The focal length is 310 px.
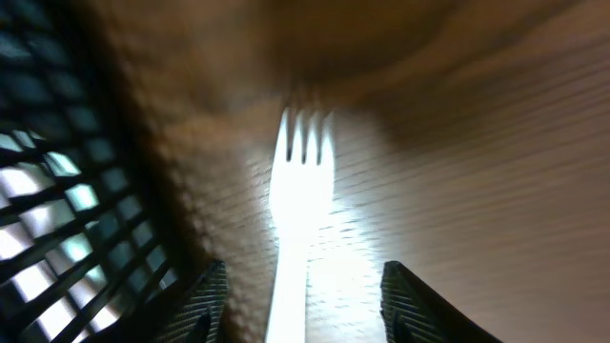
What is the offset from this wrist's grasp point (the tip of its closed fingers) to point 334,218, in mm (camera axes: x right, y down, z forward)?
(14, -13, 43)

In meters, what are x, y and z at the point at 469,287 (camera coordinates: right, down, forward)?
(0.078, 0.055, 0.143)

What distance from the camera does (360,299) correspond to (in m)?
0.152

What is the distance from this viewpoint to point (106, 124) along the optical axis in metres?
0.126

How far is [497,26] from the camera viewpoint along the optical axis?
0.347ft

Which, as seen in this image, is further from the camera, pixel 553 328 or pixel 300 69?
pixel 553 328

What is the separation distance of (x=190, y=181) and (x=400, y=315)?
10.2 cm

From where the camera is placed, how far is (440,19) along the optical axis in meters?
0.107

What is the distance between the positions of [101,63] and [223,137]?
0.058 metres

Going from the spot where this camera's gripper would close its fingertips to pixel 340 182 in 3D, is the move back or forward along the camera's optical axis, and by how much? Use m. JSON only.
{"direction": "forward", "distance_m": 0.037}

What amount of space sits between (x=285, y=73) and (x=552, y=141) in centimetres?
10.5

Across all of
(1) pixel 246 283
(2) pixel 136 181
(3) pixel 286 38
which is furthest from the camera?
(1) pixel 246 283

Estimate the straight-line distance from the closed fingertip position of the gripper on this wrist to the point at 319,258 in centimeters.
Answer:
5.3

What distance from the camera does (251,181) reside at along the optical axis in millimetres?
137

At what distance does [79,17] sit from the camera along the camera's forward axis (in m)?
0.120

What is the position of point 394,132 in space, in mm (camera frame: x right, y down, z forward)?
(36, -15, 122)

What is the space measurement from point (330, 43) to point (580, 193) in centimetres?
11.6

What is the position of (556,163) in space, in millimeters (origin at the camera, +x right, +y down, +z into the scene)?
(99, -3, 119)

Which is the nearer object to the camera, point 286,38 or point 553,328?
point 286,38

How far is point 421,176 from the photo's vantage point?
127 millimetres

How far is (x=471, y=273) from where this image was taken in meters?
0.140

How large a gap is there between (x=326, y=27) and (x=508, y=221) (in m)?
0.109

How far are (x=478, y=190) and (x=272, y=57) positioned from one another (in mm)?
99

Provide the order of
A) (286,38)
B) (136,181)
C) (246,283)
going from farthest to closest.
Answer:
(246,283)
(136,181)
(286,38)

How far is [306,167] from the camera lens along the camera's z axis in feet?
0.428

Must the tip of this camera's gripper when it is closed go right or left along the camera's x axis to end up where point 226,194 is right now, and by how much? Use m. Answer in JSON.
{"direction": "left", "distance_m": 0.034}
